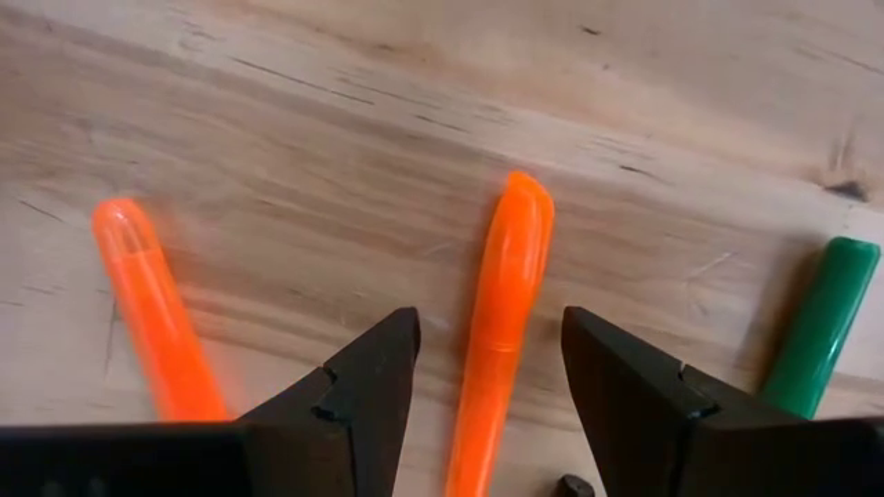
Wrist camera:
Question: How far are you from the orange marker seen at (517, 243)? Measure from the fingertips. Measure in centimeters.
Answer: The gap from the gripper tips to the orange marker seen at (517, 243) is around 2.4 centimetres.

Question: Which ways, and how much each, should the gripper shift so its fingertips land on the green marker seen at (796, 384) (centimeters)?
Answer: Measured from the fingertips in the gripper frame, the green marker seen at (796, 384) lies 7.6 centimetres to the right, 1.5 centimetres down and 0.4 centimetres back.

